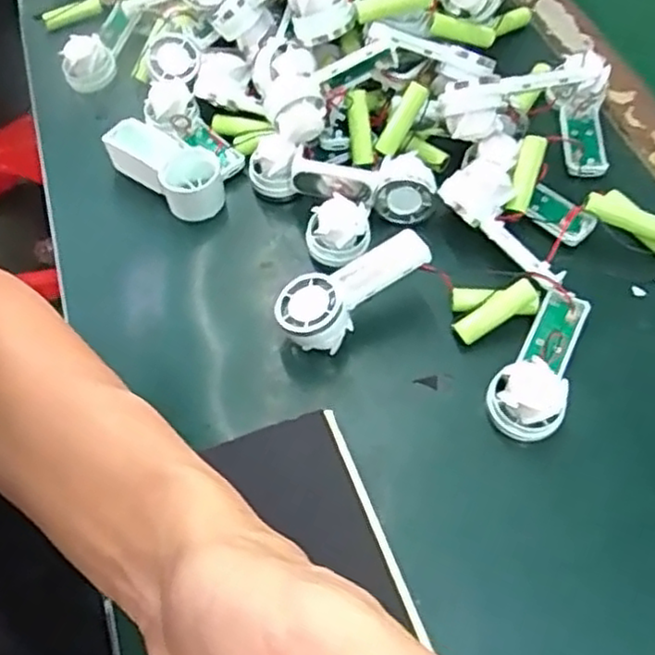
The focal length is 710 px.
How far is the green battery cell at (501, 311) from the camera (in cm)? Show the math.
Endpoints: (453, 332), (538, 290)
True span ~ 5.6 cm
Span in the image = sqrt((538 - 453)**2 + (332 - 290)**2) = 95 px
Depth = focal length * true span / span in the image = 710 * 5.6 / 95 = 41.9 cm
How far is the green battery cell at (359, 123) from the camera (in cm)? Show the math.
Endpoints: (355, 88), (364, 166)
True span ~ 5.3 cm
Span in the image = sqrt((364 - 355)**2 + (166 - 88)**2) = 79 px
Depth = focal length * true span / span in the image = 710 * 5.3 / 79 = 47.6 cm
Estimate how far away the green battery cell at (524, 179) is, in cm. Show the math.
Endpoints: (536, 135), (517, 213)
True span ~ 5.1 cm
Span in the image = sqrt((536 - 517)**2 + (213 - 135)**2) = 80 px
Depth = focal length * true span / span in the image = 710 * 5.1 / 80 = 45.3 cm
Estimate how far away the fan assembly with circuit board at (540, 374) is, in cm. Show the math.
Endpoints: (554, 290), (516, 441)
True span ~ 8.6 cm
Span in the image = sqrt((554 - 516)**2 + (441 - 290)**2) = 156 px
Depth = focal length * true span / span in the image = 710 * 8.6 / 156 = 39.1 cm
